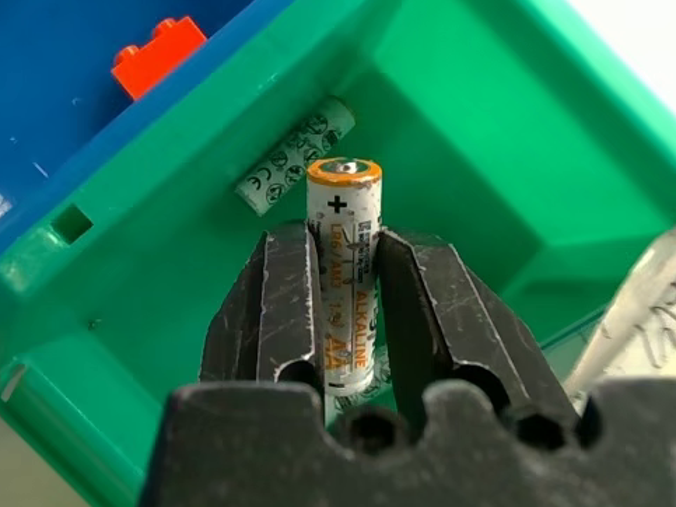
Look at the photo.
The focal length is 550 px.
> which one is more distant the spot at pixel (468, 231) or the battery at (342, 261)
spot at pixel (468, 231)
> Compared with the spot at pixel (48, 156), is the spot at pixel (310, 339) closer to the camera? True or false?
true
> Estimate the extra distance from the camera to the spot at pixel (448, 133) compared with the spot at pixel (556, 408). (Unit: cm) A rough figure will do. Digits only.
14
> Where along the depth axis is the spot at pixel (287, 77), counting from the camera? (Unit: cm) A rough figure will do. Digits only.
12
